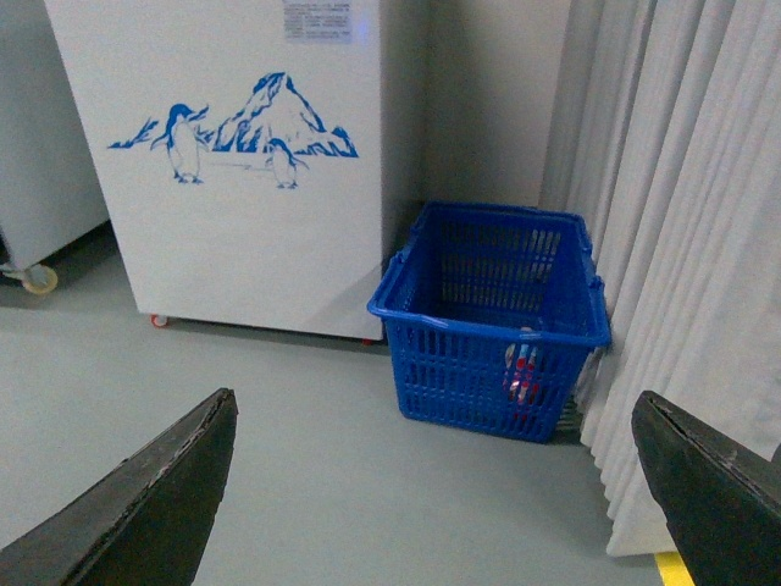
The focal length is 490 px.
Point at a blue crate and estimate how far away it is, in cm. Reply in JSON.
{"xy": [483, 274], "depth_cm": 105.5}
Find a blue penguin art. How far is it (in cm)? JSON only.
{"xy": [179, 139], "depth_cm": 78.6}
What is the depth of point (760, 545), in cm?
7.1
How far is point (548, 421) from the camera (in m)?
0.761
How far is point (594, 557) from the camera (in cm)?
62.6
